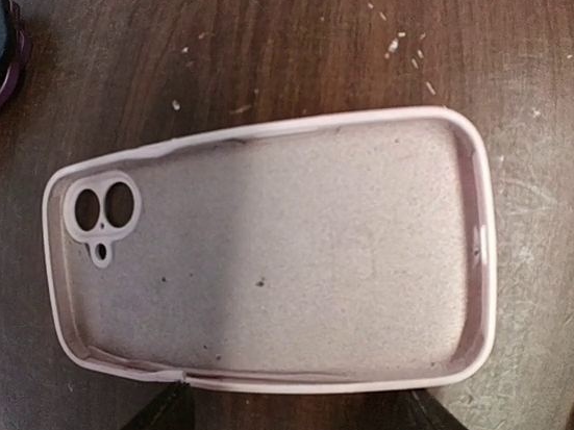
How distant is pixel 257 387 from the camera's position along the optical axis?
0.330 ft

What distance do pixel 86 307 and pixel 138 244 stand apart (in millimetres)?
39

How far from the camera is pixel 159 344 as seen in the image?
0.112m

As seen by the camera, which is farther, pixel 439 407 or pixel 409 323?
pixel 409 323

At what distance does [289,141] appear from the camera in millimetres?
104

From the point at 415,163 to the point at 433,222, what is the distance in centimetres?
1.8

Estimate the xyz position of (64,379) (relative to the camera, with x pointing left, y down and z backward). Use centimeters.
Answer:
(10.2, 7.4, -12.5)

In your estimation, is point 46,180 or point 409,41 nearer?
point 409,41

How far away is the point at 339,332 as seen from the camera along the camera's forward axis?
0.323ft

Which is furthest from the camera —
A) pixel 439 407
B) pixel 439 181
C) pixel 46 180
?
pixel 46 180

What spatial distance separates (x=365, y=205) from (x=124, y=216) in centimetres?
8.3

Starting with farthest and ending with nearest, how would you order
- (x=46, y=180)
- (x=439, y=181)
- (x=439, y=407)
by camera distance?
(x=46, y=180) → (x=439, y=181) → (x=439, y=407)

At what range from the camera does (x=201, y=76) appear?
11.2 centimetres

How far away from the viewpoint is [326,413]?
99 mm

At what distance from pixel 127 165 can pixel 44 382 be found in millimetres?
116

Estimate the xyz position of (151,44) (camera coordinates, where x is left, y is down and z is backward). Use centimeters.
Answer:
(5.2, -6.6, -11.8)

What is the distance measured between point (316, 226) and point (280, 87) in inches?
1.76

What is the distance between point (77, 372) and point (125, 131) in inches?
4.07

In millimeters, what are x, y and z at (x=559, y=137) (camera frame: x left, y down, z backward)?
(-85, -25, -85)

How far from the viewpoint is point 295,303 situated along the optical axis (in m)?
0.101

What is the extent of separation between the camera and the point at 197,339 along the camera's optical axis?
0.109 metres

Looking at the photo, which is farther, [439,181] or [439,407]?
[439,181]

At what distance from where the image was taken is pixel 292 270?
0.335 ft
